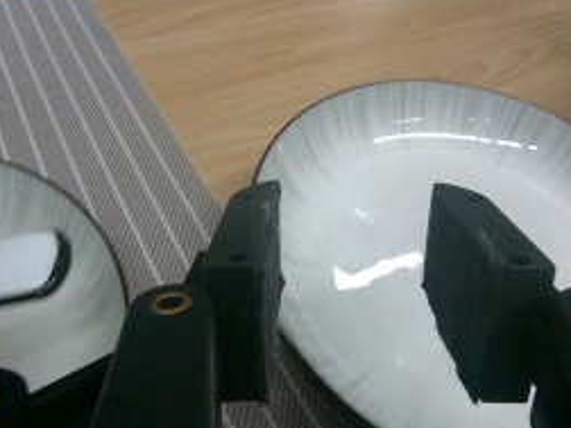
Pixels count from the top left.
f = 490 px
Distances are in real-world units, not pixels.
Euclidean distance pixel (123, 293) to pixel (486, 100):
0.19 m
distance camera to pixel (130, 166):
0.24 m
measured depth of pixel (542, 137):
0.23 m
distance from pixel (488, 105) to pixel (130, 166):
0.18 m
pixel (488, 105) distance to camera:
0.23 m
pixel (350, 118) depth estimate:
0.22 m
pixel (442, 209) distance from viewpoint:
0.08 m
